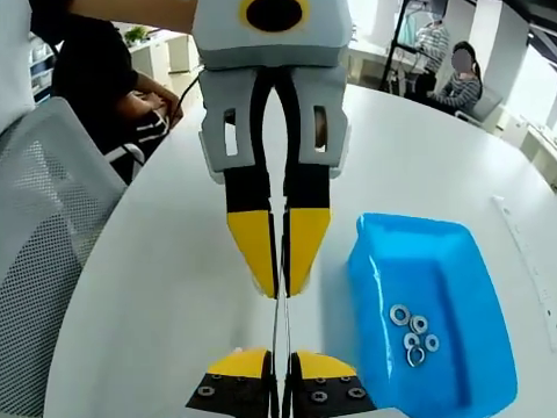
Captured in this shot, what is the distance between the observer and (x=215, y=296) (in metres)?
0.18

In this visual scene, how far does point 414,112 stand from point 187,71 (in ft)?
13.06

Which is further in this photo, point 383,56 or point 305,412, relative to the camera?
point 383,56

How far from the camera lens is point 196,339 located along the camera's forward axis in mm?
153

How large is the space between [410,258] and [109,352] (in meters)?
0.28

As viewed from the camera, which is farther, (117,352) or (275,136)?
(275,136)

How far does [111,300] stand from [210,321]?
94 mm

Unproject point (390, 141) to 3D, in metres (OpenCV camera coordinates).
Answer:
(0.195, -0.125, 0.392)

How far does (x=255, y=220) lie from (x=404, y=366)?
0.16 m

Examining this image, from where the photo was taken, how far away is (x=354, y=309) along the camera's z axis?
0.579ft

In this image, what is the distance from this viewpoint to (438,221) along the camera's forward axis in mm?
184

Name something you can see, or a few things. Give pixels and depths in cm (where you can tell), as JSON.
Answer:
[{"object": "tweezers", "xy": [282, 341], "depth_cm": 15.7}, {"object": "washers", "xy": [412, 333], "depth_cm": 15.6}, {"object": "mesh chair", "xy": [16, 259]}]

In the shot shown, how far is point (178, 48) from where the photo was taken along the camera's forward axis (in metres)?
3.03

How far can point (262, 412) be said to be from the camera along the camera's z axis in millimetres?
53

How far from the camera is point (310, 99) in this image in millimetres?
121

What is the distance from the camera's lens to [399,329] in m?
0.16

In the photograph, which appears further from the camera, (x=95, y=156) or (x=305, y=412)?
(x=95, y=156)

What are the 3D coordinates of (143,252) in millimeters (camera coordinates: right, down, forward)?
(-127, 37, 203)
